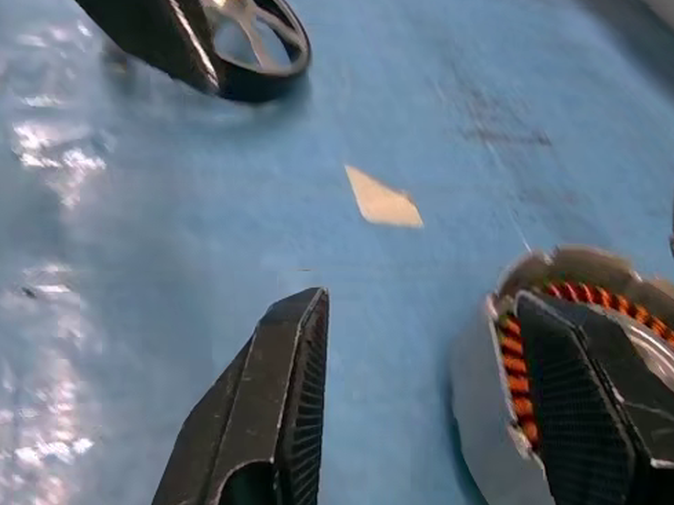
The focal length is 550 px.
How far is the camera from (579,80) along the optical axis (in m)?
0.364

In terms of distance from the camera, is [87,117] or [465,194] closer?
[87,117]

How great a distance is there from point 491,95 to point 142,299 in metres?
0.230

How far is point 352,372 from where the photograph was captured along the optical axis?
0.513ft

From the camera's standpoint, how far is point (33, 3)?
0.697 ft

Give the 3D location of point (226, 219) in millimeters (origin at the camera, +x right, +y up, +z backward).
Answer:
(-35, 10, -177)

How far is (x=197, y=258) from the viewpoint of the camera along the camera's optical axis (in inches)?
6.43

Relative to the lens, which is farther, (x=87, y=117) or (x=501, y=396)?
(x=87, y=117)

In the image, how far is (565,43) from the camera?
40.1cm

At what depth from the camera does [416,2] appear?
35.0 centimetres

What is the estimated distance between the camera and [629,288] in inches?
6.73

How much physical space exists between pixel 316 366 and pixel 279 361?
0.012 m

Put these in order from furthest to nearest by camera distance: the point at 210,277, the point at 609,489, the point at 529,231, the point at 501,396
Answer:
the point at 529,231
the point at 210,277
the point at 501,396
the point at 609,489

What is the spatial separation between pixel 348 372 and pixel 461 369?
0.105ft

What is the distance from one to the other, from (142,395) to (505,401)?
8.8cm

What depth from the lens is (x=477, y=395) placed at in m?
0.141

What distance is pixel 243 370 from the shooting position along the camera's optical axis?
7.4 cm

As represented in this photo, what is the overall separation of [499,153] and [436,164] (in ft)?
0.149

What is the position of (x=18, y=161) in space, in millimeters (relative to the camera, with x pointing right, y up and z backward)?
(-94, 27, -164)

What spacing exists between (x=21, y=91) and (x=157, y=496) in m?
0.168

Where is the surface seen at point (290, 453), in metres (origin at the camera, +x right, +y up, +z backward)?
(-0.005, -0.024, -0.064)

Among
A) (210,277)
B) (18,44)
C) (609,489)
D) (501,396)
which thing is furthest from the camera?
(18,44)

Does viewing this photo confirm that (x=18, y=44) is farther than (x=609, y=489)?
Yes
